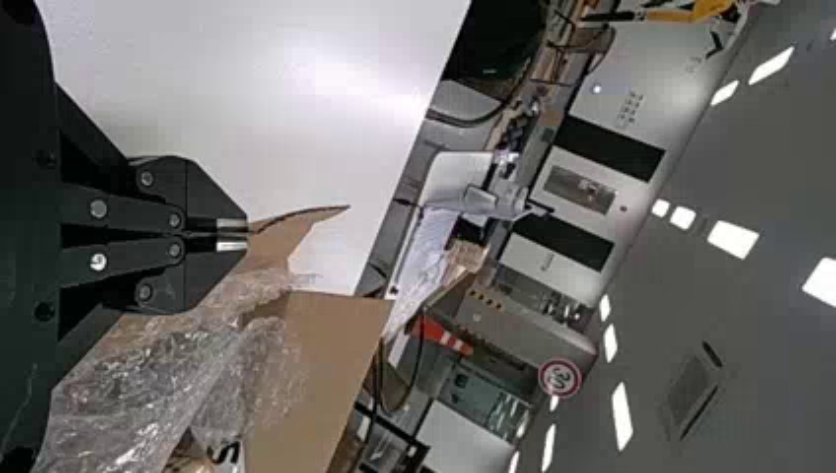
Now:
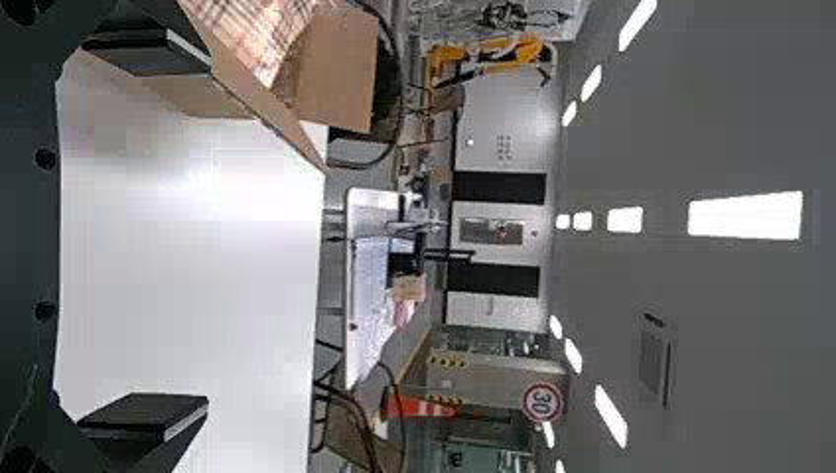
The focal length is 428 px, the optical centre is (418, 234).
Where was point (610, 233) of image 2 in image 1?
[708, 244]
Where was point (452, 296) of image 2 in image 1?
[515, 238]
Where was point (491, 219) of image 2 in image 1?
[585, 178]
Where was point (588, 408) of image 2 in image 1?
[602, 397]
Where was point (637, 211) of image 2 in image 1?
[751, 237]
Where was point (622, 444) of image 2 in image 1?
[620, 446]
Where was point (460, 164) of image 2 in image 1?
[576, 110]
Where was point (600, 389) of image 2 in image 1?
[622, 387]
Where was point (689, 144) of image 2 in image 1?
out of view
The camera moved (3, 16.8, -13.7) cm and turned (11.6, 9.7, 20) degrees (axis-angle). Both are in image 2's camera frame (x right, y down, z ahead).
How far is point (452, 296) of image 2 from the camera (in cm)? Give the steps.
Match in image 1: (515, 238)
Lens distortion: small
With the camera's turn undone = (515, 238) rotated by (-11.6, -9.7, -20) degrees = (454, 302)
Shift in y = 302 - 296 = 6 px, too small to triangulate
Depth ~ 1021.4 cm
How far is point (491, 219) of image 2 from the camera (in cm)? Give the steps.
Match in image 1: (585, 178)
Lens distortion: small
With the camera's turn undone = (585, 178) rotated by (-11.6, -9.7, -20) degrees = (493, 226)
Shift in y = 226 - 219 = 7 px, too small to triangulate
Depth ~ 1007.9 cm
